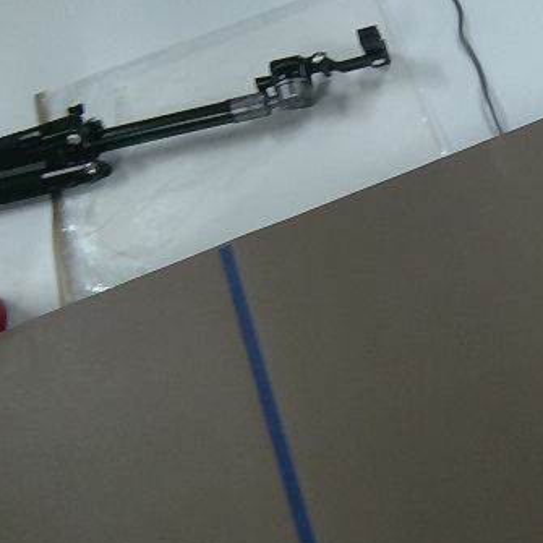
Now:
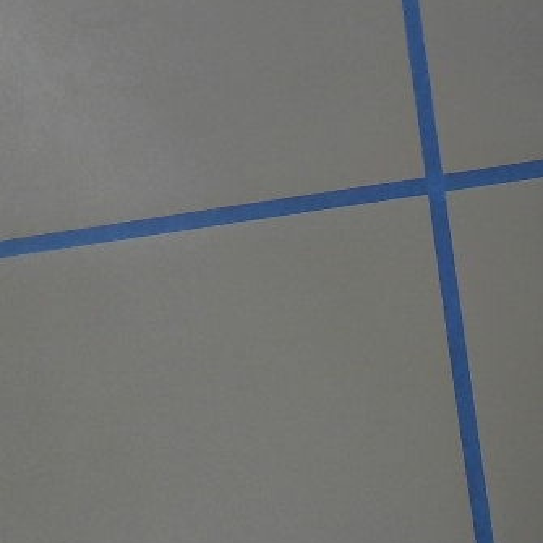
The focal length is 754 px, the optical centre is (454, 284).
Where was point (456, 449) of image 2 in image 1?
out of view
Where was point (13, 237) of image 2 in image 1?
out of view
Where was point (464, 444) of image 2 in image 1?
out of view
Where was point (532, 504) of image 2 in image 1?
out of view
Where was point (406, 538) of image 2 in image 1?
out of view
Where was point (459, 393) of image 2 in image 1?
out of view
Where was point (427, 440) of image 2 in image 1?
out of view
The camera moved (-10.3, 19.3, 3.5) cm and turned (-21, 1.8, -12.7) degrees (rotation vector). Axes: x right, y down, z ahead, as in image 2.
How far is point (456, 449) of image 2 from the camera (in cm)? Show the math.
In image 1: out of view, so can't triangulate
Estimated depth ≈ 42.3 cm
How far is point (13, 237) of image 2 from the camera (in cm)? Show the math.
In image 1: out of view, so can't triangulate
Estimated depth ≈ 44.1 cm
